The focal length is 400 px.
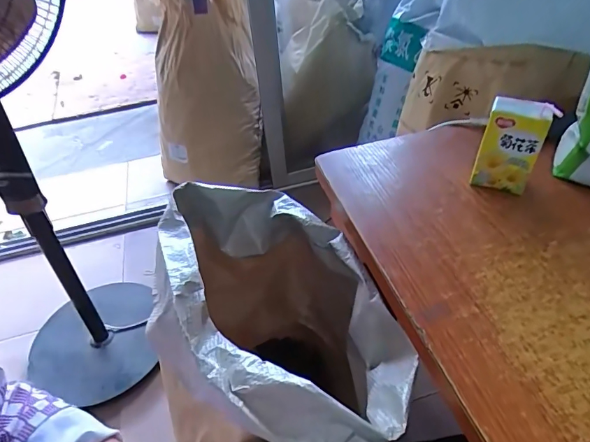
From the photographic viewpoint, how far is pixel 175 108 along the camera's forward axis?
1.19 m

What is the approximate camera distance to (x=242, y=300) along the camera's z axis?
0.75 metres

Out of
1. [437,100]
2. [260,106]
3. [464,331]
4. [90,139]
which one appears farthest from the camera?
[90,139]

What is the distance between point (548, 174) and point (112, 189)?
147.4cm

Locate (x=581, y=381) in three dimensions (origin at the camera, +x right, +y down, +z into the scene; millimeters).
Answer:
(244, 137, 345)

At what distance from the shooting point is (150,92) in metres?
2.06

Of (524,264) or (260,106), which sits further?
(260,106)

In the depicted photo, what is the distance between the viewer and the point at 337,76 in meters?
1.34

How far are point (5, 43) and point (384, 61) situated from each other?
3.013 ft

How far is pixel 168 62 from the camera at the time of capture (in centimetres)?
121.2

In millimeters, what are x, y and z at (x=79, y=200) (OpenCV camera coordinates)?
(-810, -77, 1518)

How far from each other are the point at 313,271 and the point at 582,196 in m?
0.40

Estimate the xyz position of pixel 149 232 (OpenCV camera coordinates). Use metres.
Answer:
(-0.485, 0.039, 1.350)

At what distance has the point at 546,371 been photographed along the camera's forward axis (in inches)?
13.88

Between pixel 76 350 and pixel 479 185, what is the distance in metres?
1.02

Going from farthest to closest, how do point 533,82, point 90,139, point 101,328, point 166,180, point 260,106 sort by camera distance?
1. point 90,139
2. point 166,180
3. point 260,106
4. point 101,328
5. point 533,82

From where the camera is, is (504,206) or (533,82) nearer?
(504,206)

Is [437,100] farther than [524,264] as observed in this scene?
Yes

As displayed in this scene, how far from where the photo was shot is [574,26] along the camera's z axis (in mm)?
717

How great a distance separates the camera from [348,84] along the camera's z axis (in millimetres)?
1385

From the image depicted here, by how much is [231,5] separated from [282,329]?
88.0 centimetres

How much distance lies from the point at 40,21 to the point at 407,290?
0.66m

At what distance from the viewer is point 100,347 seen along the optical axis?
1.04 meters
